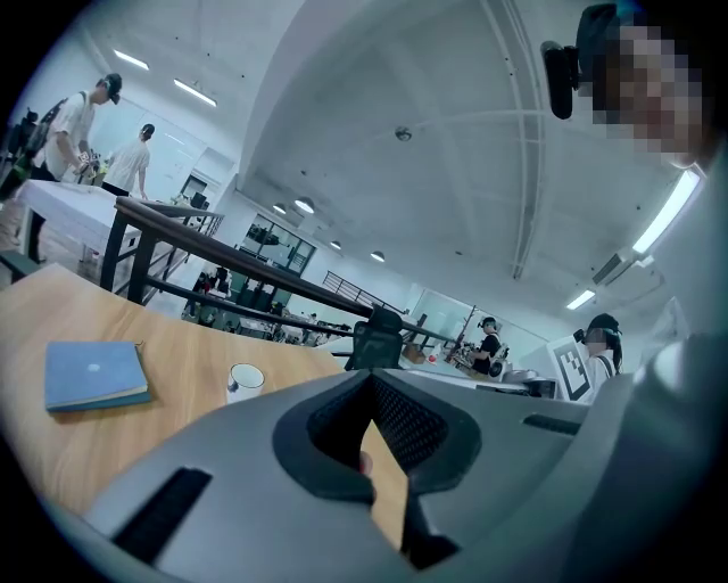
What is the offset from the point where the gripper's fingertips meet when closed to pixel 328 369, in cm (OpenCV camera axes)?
(-16.8, 29.2, 56.7)

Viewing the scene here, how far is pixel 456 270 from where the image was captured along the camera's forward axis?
4.786 m

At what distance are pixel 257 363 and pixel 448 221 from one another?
13.906 ft

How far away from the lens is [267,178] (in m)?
4.243

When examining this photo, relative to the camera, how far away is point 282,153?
3.121 m

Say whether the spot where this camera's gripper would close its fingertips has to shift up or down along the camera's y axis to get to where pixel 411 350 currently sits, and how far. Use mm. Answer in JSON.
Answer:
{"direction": "down", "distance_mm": 499}

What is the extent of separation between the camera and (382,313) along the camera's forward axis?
46.24 inches

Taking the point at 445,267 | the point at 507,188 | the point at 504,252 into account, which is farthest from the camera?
the point at 445,267

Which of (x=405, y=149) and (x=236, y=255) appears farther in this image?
(x=405, y=149)

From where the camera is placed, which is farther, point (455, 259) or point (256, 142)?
point (455, 259)

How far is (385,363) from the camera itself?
1.147 m

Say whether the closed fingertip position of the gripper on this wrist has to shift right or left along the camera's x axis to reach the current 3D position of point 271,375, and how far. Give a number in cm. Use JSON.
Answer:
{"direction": "left", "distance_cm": 30.4}

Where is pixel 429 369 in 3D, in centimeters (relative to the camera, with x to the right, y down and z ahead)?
(57.9, 75.0, 143.6)

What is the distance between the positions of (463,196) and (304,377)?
3618 millimetres

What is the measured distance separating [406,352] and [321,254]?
18.764ft

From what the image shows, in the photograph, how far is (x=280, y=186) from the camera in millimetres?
4602

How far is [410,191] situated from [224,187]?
4191mm

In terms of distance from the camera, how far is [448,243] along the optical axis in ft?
14.602

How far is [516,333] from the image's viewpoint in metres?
3.744

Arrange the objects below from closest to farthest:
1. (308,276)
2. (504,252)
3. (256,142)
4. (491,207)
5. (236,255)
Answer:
(236,255) < (256,142) < (491,207) < (504,252) < (308,276)

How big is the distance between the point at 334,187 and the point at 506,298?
5480mm

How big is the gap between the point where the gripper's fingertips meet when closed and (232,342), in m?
0.615

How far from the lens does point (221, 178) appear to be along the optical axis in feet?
9.392

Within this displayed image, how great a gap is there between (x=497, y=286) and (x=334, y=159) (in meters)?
5.159

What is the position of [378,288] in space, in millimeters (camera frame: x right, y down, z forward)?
(435, 35, 6129)

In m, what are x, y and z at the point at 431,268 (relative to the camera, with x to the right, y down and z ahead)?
(2.050, -0.611, 5.165)

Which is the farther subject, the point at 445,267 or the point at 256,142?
the point at 445,267
